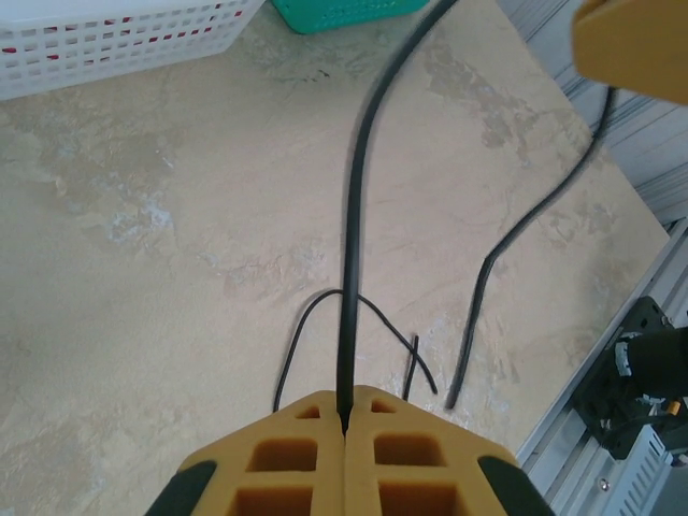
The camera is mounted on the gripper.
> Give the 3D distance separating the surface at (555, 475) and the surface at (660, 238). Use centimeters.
38.9 centimeters
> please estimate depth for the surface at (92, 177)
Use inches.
11.0 inches
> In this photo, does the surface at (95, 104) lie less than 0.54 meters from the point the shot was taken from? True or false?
true
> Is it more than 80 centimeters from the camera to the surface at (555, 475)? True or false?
false
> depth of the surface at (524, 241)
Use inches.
17.3 inches
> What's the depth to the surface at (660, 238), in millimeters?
560 millimeters
